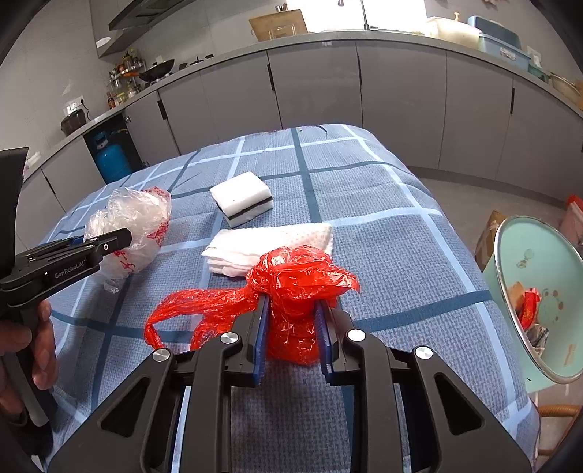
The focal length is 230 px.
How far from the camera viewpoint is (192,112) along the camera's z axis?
3.782 ft

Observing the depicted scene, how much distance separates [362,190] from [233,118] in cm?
116.8

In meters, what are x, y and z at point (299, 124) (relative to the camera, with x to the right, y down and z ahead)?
(0.043, -0.586, 1.077)

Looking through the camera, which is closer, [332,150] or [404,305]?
[404,305]

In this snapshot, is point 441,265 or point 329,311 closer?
point 329,311

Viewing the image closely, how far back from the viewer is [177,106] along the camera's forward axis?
1.136 metres

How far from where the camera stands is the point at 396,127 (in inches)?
36.50

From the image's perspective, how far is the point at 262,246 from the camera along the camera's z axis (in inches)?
7.03

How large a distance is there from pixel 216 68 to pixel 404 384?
136.4cm

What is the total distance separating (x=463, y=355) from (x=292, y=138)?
40.0 centimetres

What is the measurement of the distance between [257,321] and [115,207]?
7.39 inches

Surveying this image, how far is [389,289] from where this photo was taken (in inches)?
5.89

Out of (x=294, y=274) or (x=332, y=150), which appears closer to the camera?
(x=294, y=274)

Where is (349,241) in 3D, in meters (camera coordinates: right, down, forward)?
(0.050, 0.004, 0.192)

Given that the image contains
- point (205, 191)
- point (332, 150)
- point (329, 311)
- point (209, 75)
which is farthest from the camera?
point (209, 75)

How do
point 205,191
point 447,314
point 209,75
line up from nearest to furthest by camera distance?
1. point 447,314
2. point 205,191
3. point 209,75

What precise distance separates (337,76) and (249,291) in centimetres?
107.8

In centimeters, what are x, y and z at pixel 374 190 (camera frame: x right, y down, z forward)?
(9.1, -5.0, 23.3)

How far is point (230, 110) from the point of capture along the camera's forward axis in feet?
3.628

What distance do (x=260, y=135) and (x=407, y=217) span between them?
0.343m

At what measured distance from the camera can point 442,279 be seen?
0.141 metres

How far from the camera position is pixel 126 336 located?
0.148 m

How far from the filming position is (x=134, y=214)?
0.178m
